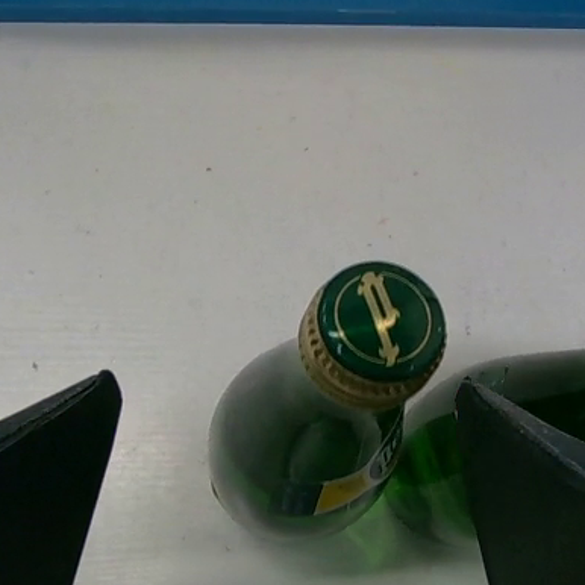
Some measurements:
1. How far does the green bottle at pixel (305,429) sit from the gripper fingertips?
0.018 metres in a straight line.
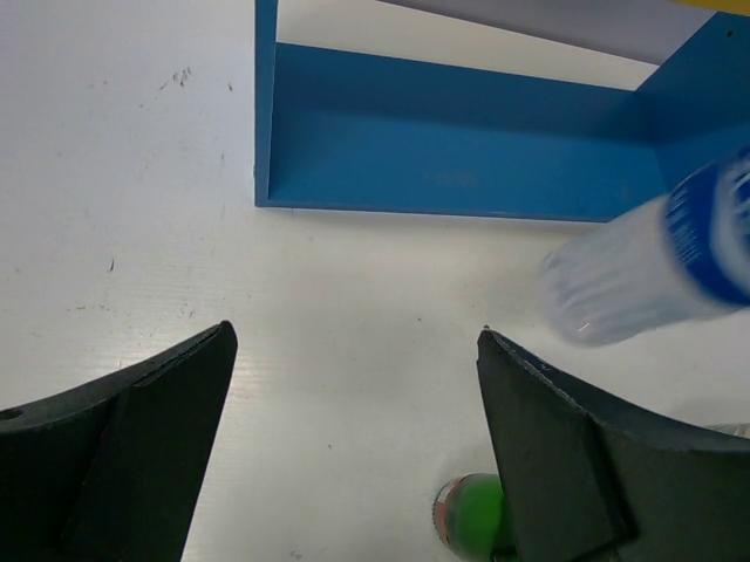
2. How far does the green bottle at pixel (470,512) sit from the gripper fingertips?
0.235 metres in a straight line.
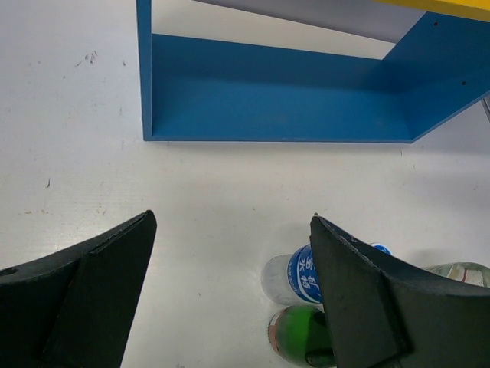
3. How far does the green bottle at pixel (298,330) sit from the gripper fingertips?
0.228 metres in a straight line.
